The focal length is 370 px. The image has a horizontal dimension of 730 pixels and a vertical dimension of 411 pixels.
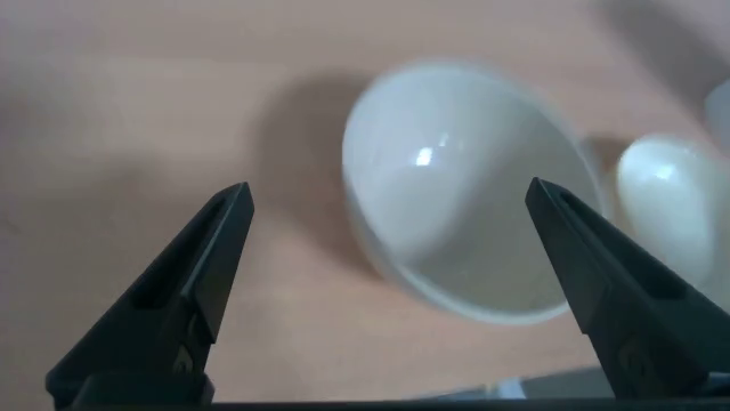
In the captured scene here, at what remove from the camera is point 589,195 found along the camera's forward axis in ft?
0.654

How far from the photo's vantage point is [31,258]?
18.4 cm

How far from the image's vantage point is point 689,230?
0.302 meters

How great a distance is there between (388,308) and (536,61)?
27.8cm

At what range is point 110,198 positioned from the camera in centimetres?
20.4

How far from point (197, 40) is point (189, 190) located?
113 millimetres

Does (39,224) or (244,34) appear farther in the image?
(244,34)

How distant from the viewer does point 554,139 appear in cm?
21.7

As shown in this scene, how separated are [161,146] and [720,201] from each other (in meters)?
0.434

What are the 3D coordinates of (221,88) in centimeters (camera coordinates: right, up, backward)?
(-9.4, 8.1, -24.6)

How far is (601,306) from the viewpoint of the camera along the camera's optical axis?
0.088 m

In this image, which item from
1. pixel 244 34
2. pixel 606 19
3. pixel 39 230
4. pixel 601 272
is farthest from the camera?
pixel 606 19

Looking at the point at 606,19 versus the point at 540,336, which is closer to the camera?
the point at 540,336

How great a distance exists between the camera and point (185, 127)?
230 millimetres

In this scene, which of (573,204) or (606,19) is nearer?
(573,204)

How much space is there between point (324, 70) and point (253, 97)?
0.058 meters

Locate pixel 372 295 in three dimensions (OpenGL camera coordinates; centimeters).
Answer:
(0.5, -5.0, -21.9)

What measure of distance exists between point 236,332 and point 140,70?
0.176m

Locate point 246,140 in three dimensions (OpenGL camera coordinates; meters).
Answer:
(-0.074, 0.044, -0.237)

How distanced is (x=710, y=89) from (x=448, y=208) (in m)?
0.392

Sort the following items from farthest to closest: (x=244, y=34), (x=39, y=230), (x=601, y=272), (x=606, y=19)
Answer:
(x=606, y=19), (x=244, y=34), (x=39, y=230), (x=601, y=272)

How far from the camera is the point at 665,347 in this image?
69 mm

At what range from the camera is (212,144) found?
230 mm
